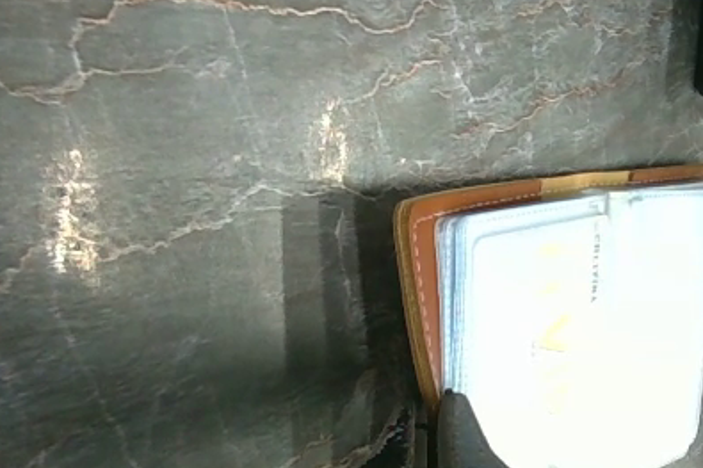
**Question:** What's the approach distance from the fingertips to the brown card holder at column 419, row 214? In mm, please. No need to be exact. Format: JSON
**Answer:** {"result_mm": 23}

